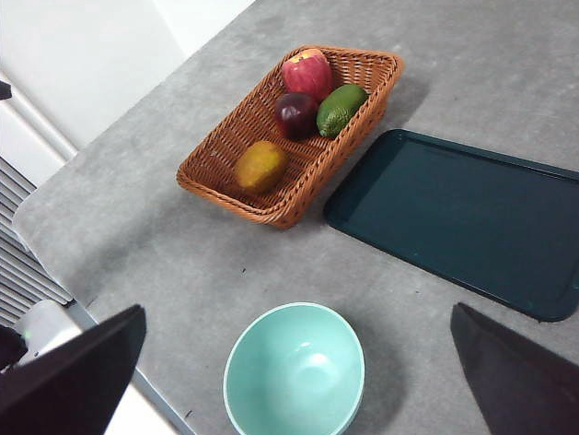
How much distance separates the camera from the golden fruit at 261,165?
505 mm
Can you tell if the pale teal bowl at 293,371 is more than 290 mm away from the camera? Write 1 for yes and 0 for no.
1
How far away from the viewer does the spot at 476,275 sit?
384 mm
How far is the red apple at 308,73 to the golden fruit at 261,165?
153 mm
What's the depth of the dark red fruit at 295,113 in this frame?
530 mm
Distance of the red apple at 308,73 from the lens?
558 mm
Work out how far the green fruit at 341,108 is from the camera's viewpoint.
511 mm
